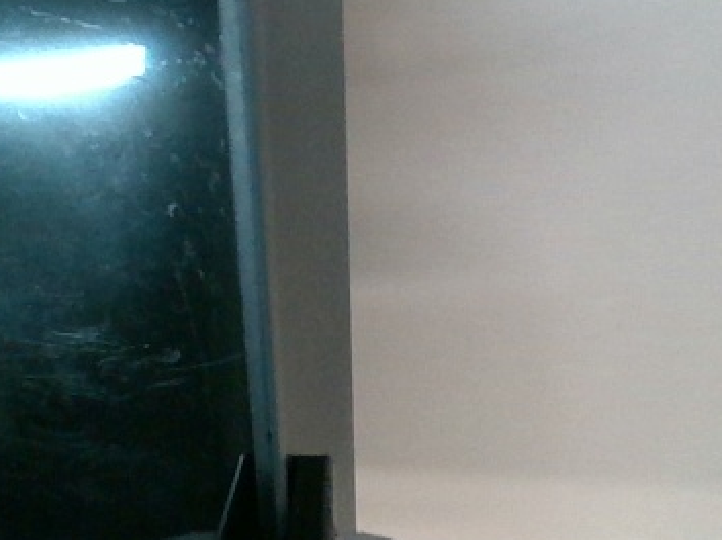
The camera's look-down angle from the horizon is 64 deg.
